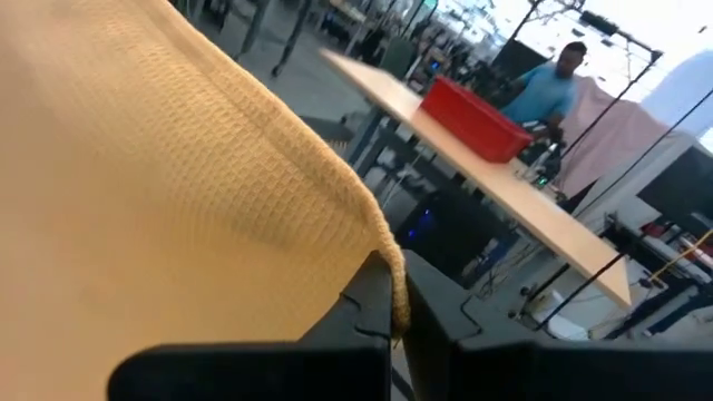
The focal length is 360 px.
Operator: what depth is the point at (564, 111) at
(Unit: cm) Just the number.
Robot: 266
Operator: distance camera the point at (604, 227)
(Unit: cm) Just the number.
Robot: 238
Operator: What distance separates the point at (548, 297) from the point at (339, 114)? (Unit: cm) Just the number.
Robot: 254
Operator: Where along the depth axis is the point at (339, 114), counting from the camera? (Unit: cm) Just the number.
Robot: 378
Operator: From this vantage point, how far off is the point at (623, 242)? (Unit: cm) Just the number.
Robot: 221
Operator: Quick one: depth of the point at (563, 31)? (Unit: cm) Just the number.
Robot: 281
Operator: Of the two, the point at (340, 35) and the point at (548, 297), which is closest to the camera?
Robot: point at (548, 297)
